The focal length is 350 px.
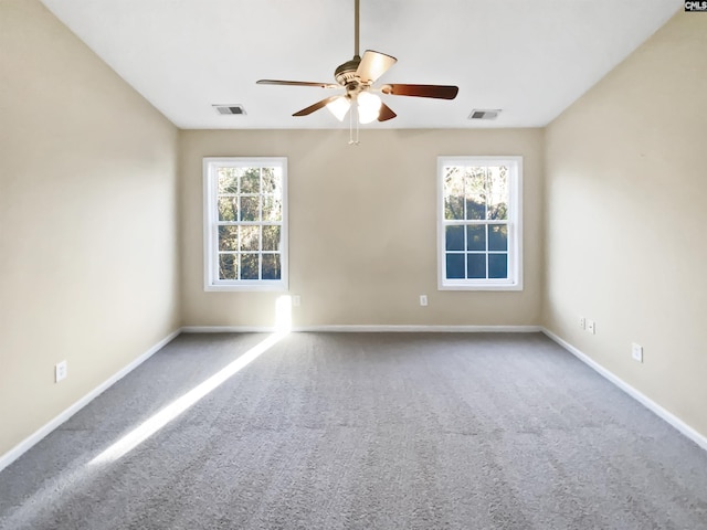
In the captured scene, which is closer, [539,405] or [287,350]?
[539,405]

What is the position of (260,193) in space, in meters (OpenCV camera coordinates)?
(-1.18, -0.90, 4.37)

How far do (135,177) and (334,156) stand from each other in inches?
83.7

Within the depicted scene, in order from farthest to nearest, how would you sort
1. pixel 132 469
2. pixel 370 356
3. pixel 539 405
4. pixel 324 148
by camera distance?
pixel 324 148, pixel 370 356, pixel 539 405, pixel 132 469

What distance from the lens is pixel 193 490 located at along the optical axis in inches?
64.4

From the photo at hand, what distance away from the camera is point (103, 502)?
61.4 inches

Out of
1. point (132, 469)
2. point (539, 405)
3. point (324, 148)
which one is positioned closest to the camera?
point (132, 469)

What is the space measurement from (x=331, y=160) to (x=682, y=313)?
3.49m

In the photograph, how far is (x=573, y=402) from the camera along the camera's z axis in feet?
8.25

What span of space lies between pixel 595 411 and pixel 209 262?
4.11 metres

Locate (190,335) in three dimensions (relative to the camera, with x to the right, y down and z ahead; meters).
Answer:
(-1.98, 0.85, 4.20)

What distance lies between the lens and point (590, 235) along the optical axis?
3.21 m

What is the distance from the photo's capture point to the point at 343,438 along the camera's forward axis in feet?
6.75

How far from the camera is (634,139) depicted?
2596mm

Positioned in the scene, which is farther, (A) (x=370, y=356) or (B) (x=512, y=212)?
(B) (x=512, y=212)

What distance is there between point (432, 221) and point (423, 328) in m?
1.34

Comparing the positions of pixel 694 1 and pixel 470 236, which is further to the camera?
pixel 470 236

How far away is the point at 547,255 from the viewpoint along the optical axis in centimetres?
413

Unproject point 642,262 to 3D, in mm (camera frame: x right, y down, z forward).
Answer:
(2117, -20, 2529)

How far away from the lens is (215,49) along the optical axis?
2598 mm

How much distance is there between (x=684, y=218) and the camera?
2.15 meters

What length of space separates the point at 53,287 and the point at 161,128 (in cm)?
224

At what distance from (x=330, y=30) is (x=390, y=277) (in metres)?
2.68
